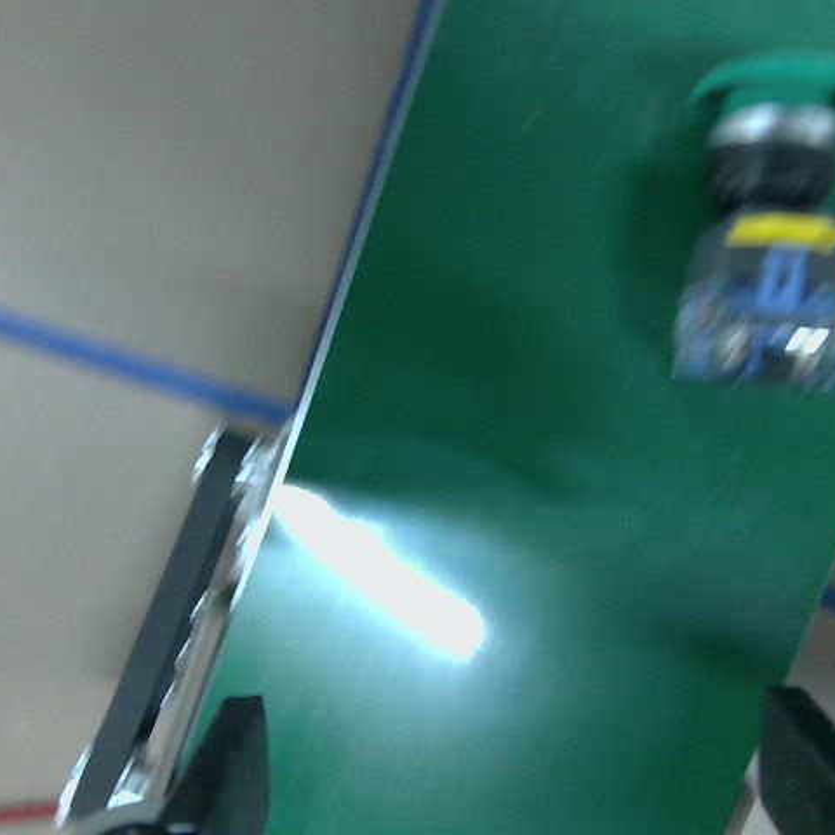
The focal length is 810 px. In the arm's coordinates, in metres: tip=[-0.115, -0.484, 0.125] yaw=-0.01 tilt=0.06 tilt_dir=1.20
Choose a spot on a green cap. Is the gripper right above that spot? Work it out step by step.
Green cap: pixel (823, 79)
Where the gripper would land: (487, 623)
Error right in the image ≈ 0.084 m
Error up in the image ≈ 0.138 m
Image right, in the arm's axes = (cos(yaw), sin(yaw)) = (cos(-0.01), sin(-0.01)) = (1.000, -0.010)
Image up, in the arm's axes = (-sin(yaw), cos(yaw)) = (0.010, 1.000)
Move = error right × image right + error up × image up = 0.084 × (1.000, -0.010) + 0.138 × (0.010, 1.000) = (0.085, 0.137) m
Target = tip + move = (-0.115, -0.484) + (0.085, 0.137) = (-0.030, -0.347) m
Length of the move = √(0.085² + 0.137²) = 0.161 m
Lined up (within 0.02 m)? 0.161 ≥ 0.02, so no
